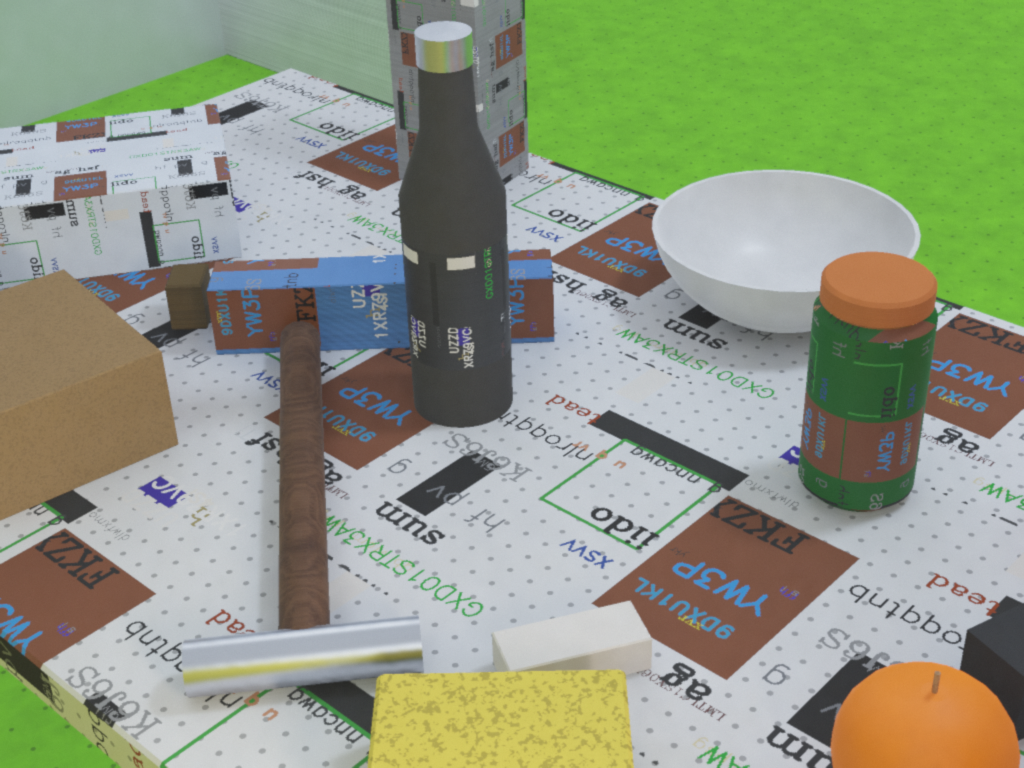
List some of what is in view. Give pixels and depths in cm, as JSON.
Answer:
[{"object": "box", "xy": [577, 643], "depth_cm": 70.1}, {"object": "block", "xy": [188, 296], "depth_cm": 97.5}]

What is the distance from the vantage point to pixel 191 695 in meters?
0.697

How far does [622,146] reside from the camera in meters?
3.238

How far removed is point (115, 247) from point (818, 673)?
58.5 cm

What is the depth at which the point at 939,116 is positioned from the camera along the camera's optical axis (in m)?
3.323

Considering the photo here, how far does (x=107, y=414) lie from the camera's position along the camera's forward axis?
2.753 feet

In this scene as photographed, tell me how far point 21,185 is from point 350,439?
336 mm

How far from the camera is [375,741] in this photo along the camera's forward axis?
0.626 meters

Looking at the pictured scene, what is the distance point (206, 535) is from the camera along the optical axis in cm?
80.8

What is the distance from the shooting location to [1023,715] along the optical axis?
66.1 centimetres

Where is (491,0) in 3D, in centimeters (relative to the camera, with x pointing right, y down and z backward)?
(-1.5, -27.3, -107.0)

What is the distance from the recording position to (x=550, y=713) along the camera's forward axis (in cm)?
63.7

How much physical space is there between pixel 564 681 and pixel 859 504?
0.228 metres

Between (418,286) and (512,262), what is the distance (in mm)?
125

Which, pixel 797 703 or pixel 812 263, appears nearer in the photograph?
pixel 797 703

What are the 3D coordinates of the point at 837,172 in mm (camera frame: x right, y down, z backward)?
(670, -435, -3100)

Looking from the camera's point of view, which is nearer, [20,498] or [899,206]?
[20,498]

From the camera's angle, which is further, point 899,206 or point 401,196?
point 899,206
